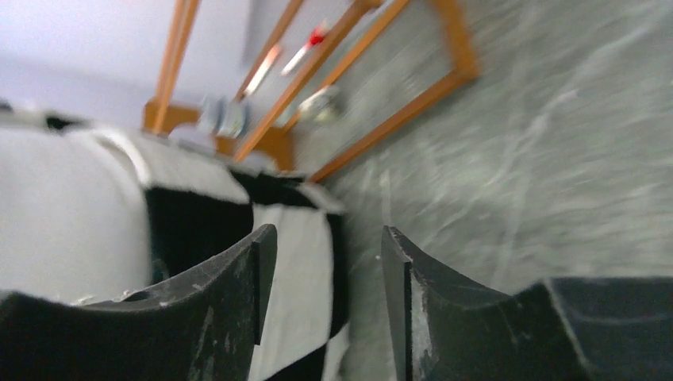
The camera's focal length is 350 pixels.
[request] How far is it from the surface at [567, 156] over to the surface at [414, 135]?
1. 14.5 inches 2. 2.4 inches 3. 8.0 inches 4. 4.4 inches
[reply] 3
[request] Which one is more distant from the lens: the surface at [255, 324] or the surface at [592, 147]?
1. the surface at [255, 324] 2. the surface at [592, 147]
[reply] 2
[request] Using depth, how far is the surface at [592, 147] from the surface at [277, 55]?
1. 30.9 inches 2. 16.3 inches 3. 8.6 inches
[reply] 2
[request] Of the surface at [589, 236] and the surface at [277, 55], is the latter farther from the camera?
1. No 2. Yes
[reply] 2
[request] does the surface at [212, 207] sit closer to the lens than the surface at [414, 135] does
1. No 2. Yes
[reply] 2
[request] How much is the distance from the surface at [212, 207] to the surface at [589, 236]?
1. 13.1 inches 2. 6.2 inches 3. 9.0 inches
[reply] 1
